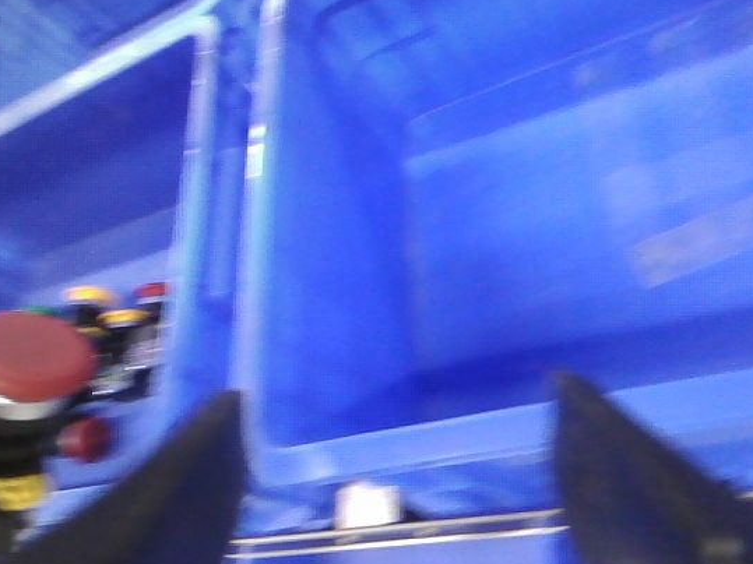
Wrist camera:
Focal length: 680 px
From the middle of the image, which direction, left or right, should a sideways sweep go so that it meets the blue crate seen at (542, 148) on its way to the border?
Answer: Right
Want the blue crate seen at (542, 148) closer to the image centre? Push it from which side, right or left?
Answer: Right
